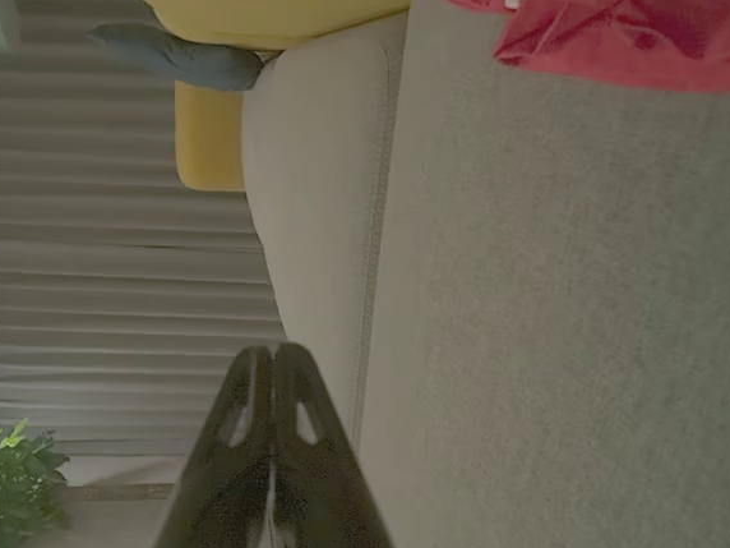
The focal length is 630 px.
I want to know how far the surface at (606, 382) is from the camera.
191 mm.
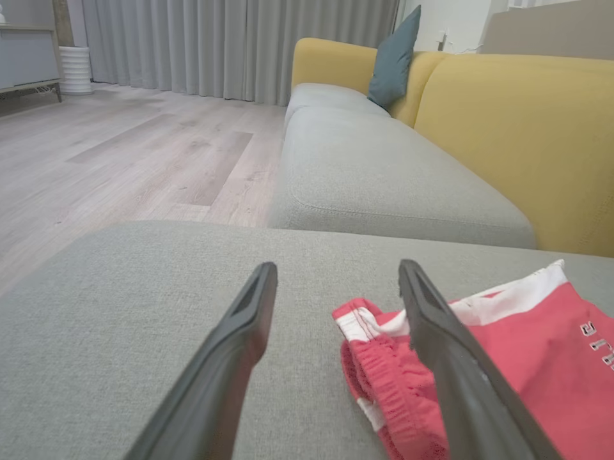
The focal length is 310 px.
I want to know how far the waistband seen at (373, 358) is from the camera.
175 mm.
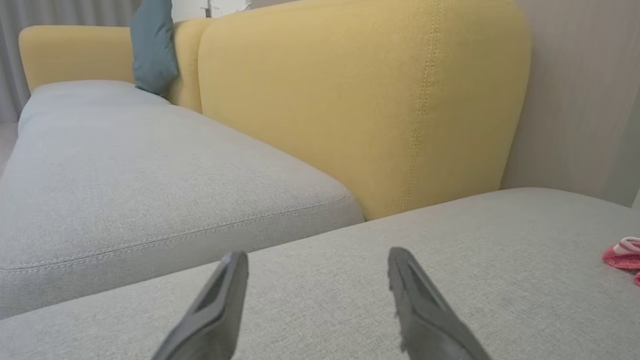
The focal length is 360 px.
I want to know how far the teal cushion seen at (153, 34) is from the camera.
1589 mm.
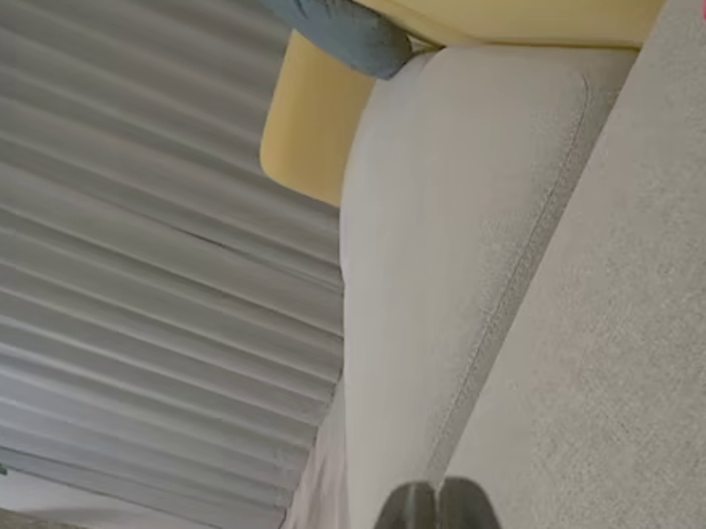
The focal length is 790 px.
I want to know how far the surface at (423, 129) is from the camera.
1276 mm.
